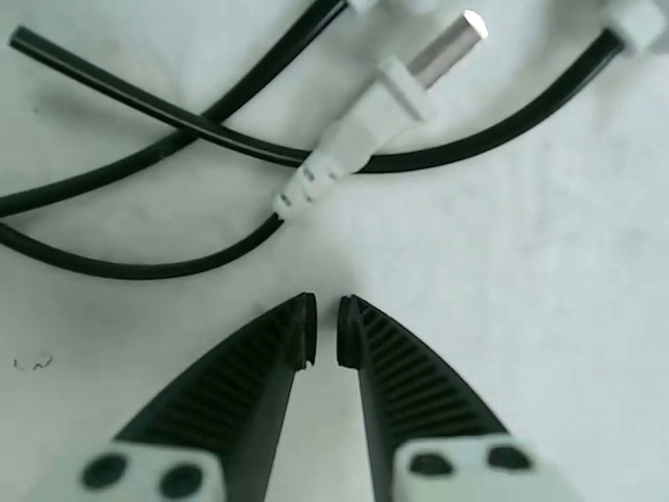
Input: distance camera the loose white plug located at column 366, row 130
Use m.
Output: 0.088 m
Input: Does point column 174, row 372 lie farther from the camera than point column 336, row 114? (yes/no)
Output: yes
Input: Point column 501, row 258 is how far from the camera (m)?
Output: 0.118 m
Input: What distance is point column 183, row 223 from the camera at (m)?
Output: 0.113 m
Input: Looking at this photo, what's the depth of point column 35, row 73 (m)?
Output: 0.104 m
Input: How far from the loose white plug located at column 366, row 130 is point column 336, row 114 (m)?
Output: 0.021 m
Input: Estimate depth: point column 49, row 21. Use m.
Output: 0.102 m
